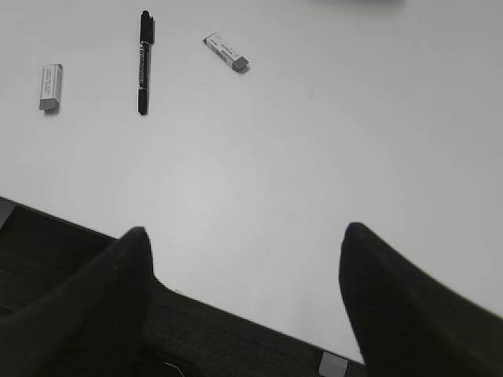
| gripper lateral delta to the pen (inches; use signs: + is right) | -4.3 |
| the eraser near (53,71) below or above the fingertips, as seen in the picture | above |
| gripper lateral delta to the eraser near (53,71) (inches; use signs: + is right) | -7.9 |
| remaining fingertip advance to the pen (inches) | 14.8 |
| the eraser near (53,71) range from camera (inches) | 16.1 |
